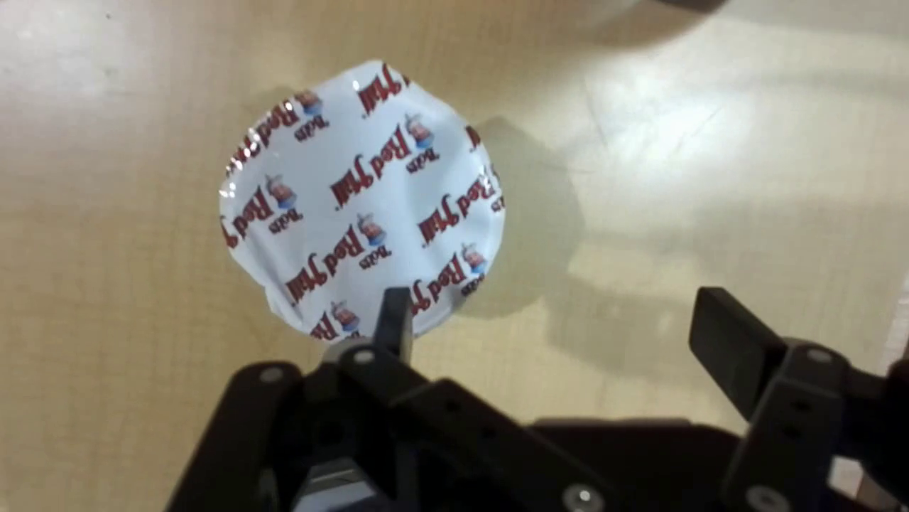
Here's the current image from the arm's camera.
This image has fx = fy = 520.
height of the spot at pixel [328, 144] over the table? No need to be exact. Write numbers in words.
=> Three inches.
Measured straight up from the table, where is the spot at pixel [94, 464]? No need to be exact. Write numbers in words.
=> Zero inches.
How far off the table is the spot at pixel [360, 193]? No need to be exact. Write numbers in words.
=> Three inches.
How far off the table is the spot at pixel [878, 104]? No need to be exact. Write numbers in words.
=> Zero inches.
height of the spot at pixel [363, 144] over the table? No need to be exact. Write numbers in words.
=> Three inches.
